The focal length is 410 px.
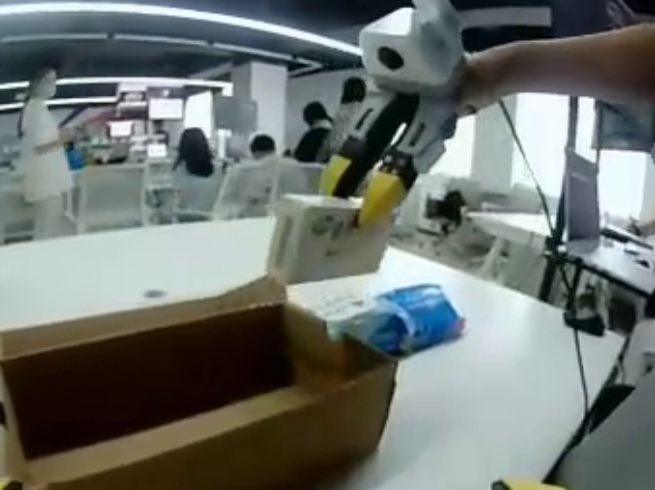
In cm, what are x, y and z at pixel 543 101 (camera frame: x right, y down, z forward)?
(278.7, -189.5, 445.2)

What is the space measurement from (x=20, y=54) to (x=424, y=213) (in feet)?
19.581

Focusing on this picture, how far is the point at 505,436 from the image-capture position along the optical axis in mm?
366

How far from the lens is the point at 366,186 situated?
34.9cm

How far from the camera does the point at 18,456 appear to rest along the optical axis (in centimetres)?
19.1

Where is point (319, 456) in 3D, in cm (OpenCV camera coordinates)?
(-0.1, 15.6, 27.6)

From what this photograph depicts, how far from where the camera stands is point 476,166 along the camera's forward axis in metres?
5.138

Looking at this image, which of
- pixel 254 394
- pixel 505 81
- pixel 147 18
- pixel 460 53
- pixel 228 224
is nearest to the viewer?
pixel 460 53

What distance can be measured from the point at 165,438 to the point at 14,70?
6.864m

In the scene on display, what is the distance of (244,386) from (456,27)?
389mm

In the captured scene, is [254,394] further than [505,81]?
Yes

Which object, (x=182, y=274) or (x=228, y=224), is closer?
(x=182, y=274)

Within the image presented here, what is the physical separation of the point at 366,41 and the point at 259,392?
347mm

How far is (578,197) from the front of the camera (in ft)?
2.975

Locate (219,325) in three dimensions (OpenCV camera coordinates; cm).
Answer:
(-10.1, 7.4, 36.9)

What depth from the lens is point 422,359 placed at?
0.516m

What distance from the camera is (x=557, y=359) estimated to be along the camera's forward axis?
1.824ft

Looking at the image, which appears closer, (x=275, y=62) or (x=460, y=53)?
(x=460, y=53)

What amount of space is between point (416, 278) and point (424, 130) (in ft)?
1.949

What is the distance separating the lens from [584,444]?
1.033 ft

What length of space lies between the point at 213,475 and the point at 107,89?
7078 mm

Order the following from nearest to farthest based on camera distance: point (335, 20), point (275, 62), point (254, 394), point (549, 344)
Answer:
point (254, 394)
point (549, 344)
point (335, 20)
point (275, 62)

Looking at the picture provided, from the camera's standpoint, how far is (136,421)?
314 millimetres
